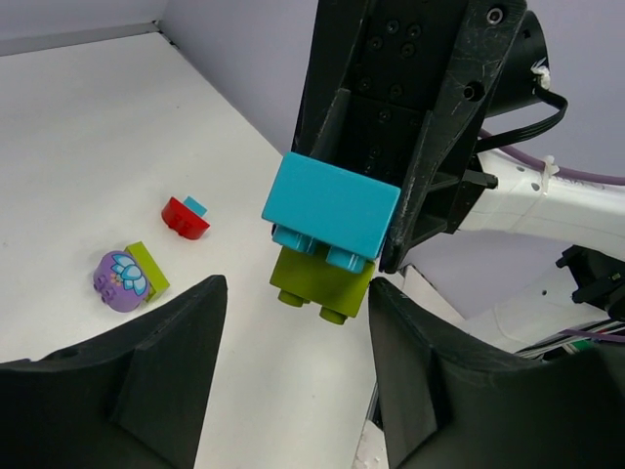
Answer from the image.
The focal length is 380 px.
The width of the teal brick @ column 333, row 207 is 0.030m.
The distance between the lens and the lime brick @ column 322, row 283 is 0.122m.
